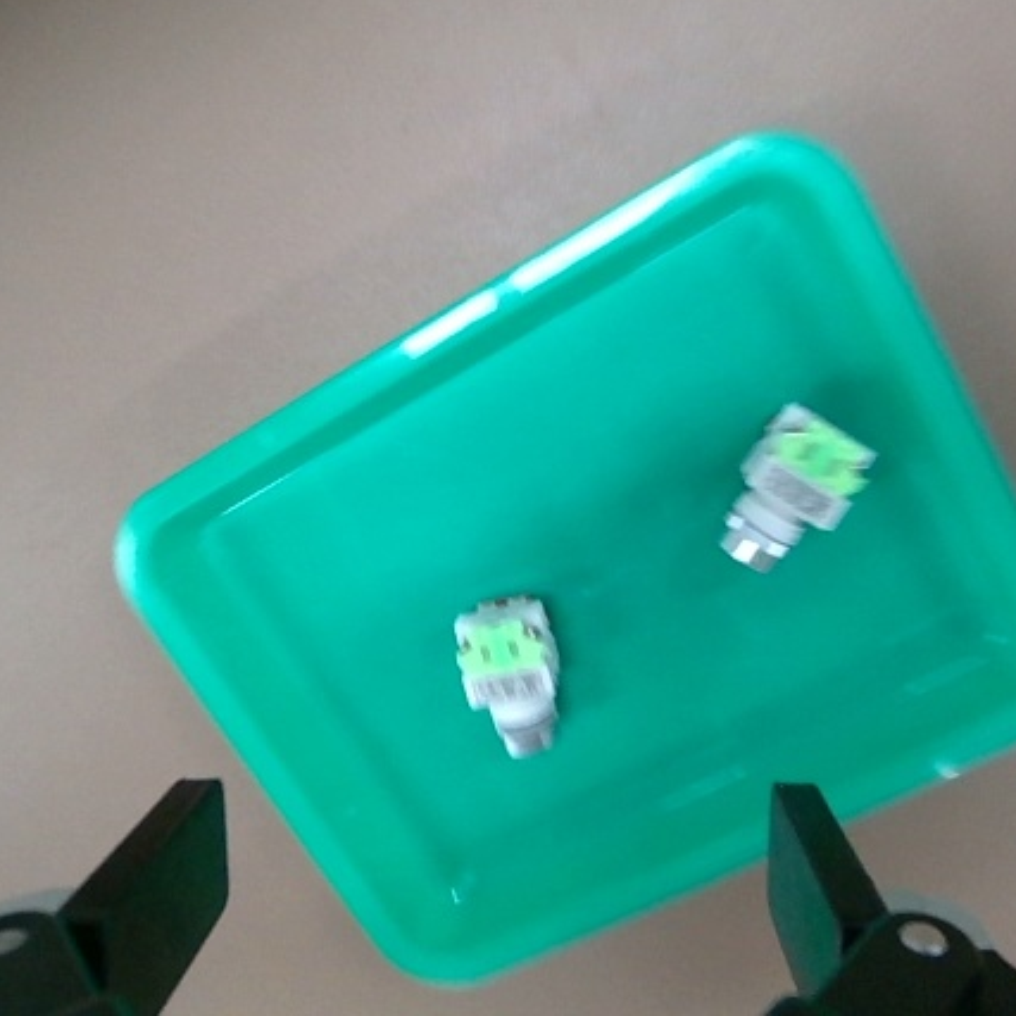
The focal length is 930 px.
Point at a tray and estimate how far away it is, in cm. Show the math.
Location: (317, 565)
Opposite edges: (265, 791), (965, 390)
Span in pixels = sqrt((965 - 265)^2 + (791 - 390)^2) = 807 px
Real span: about 33.1 cm
Distance = focal length * real span / span in pixels = 930 * 33.1 / 807 = 38.1 cm
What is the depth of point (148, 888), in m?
0.122
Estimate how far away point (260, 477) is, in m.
0.379
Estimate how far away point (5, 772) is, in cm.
44.1
